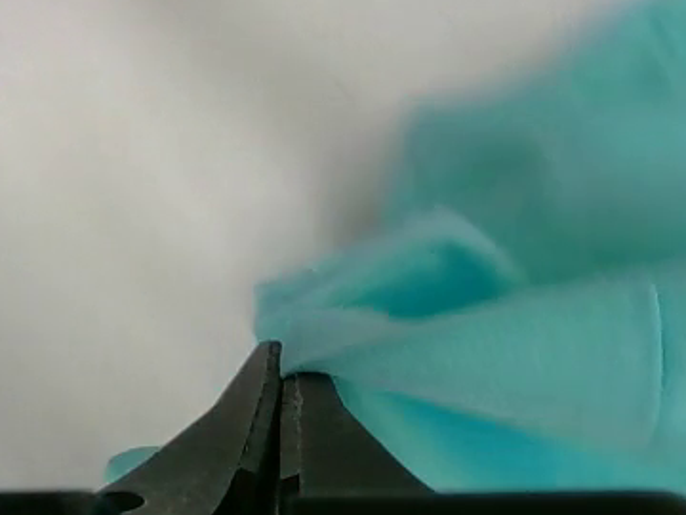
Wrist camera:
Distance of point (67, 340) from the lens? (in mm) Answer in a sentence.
From where the picture was taken, point (67, 340) is about 302 millimeters away.
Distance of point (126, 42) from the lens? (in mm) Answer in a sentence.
From where the picture was taken, point (126, 42) is about 315 millimeters away.
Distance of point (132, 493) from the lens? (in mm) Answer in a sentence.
From where the picture was taken, point (132, 493) is about 76 millimeters away.
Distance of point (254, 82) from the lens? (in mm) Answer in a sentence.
From where the picture was taken, point (254, 82) is about 304 millimeters away.
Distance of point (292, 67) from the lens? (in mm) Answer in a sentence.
From where the picture was taken, point (292, 67) is about 302 millimeters away.
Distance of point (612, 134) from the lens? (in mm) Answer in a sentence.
From where the picture was taken, point (612, 134) is about 274 millimeters away.
